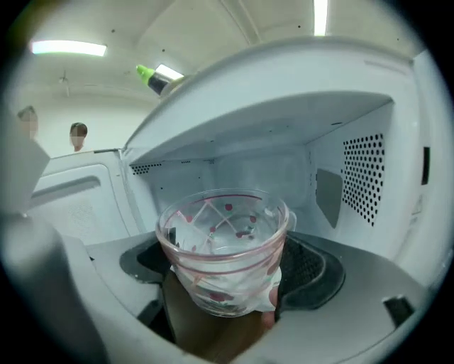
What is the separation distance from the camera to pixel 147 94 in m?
1.910

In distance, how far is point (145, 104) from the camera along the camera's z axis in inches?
90.31

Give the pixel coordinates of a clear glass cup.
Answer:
[223, 245]

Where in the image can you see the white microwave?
(340,142)

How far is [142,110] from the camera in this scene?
224.7 centimetres
